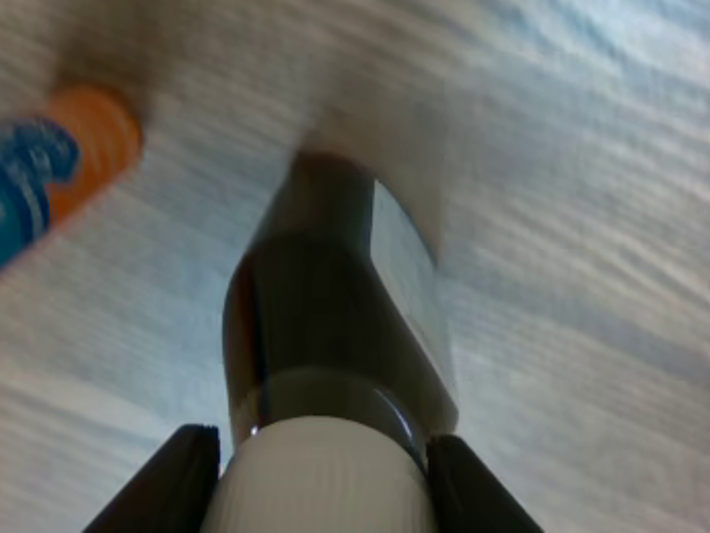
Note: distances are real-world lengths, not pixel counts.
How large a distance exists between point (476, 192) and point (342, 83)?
0.140 feet

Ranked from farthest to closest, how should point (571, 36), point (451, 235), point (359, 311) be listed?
point (451, 235) > point (571, 36) > point (359, 311)

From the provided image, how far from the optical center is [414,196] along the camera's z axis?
16.9 cm

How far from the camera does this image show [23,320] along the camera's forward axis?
0.195 metres

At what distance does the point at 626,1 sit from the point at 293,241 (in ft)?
0.301

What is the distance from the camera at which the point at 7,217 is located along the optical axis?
115 mm

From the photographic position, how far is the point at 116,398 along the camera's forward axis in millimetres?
205

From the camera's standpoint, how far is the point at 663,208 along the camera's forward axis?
0.165 m

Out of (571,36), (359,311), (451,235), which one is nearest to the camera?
(359,311)

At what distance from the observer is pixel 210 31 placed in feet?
0.508

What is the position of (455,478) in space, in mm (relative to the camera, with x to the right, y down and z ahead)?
(12, 25, 81)

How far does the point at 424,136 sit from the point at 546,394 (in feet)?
0.267

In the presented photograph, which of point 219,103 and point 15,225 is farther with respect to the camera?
point 219,103

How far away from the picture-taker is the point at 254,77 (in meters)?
0.159

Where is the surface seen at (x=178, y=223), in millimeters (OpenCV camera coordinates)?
(-48, -12, 177)

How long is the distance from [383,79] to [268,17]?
31 mm

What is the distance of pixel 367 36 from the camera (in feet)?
0.501

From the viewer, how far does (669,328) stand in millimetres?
179

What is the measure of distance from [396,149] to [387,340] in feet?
0.226

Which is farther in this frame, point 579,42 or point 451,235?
point 451,235

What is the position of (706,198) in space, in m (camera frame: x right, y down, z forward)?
(0.084, -0.016, 0.164)

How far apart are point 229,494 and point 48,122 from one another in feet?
0.323

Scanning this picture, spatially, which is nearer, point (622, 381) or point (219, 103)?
point (219, 103)
